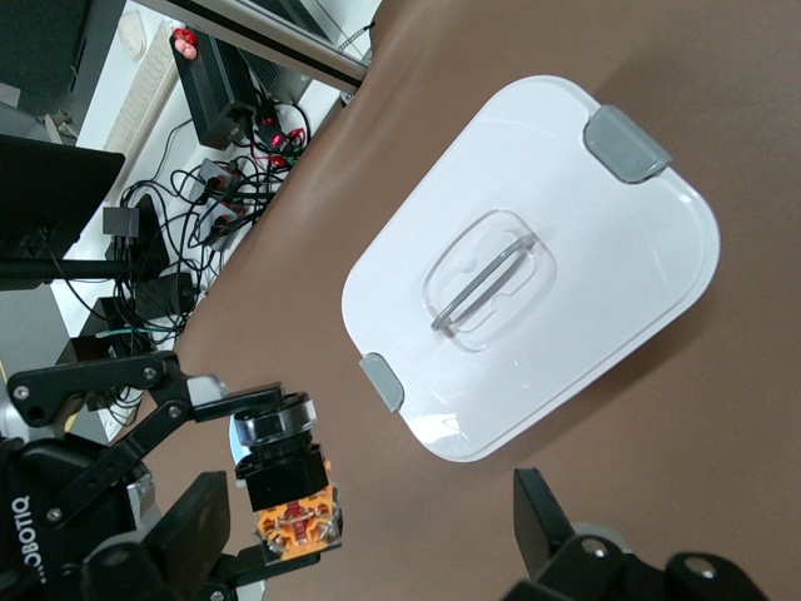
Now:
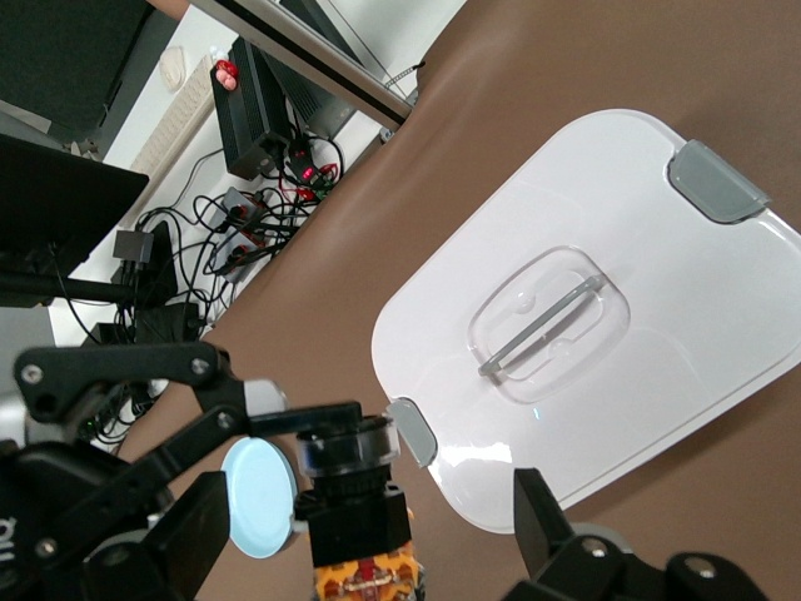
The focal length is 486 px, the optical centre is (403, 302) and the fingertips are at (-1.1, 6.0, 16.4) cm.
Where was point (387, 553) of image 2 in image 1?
[308, 497]
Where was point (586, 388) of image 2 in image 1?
[523, 335]
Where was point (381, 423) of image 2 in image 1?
[301, 400]
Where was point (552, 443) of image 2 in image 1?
[498, 384]
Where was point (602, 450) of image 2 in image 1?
[539, 387]
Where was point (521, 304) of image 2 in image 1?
[466, 264]
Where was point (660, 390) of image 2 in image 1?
[583, 333]
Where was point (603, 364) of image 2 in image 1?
[537, 314]
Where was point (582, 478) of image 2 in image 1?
[524, 412]
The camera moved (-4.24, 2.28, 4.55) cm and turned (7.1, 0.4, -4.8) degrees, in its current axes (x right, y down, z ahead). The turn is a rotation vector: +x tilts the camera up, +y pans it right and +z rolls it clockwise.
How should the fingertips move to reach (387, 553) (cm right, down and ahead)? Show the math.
Match in image 1: (308, 497)
Lens distortion: small
Corrected for the turn = (308, 497) rotated by (-7.1, -0.4, 4.8) degrees = (279, 562)
Parallax in x = 279 - 387 = -108 px
Pixels from centre = 279 - 403 = -124 px
Depth = (focal length · move right - pixels from centre · move ahead) / parallax = (486 · (-4.24) - (-124) · 4.55) / (-108) = (-2060.64 - (-564.2)) / (-108) = -1496.44 / (-108) = 13.9 cm
Right of the camera = (x - centre x) · depth / focal length = (387 - 403) · 13.9 / 486 = -0.5 cm
Down from the camera = (y - centre y) · depth / focal length = (553 - 302) · 13.9 / 486 = 7.2 cm
From the fingertips = (right, down, depth) - fingertips = (-0.5, 7.2, 13.9) - (-1.1, 6.0, 16.4) = (0.6, 1.2, -2.5) cm
Between the fingers? maybe
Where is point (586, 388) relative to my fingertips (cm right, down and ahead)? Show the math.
Match in image 1: (523, 335)
Lens distortion: small
Corrected for the turn = (523, 335) rotated by (-7.1, -0.4, 4.8) degrees = (516, 406)
Parallax in x = 516 - 586 = -70 px
Pixels from centre = 516 - 403 = 113 px
Depth = (focal length · move right - pixels from centre · move ahead) / parallax = (486 · (-4.24) - 113 · 4.55) / (-70) = (-2060.64 - 514.15) / (-70) = -2574.79 / (-70) = 36.8 cm
Right of the camera = (x - centre x) · depth / focal length = (586 - 403) · 36.8 / 486 = 13.9 cm
Down from the camera = (y - centre y) · depth / focal length = (388 - 302) · 36.8 / 486 = 6.5 cm
From the fingertips = (right, down, depth) - fingertips = (13.9, 6.5, 36.8) - (-1.1, 6.0, 16.4) = (15.0, 0.5, 20.4) cm
Between the fingers? no
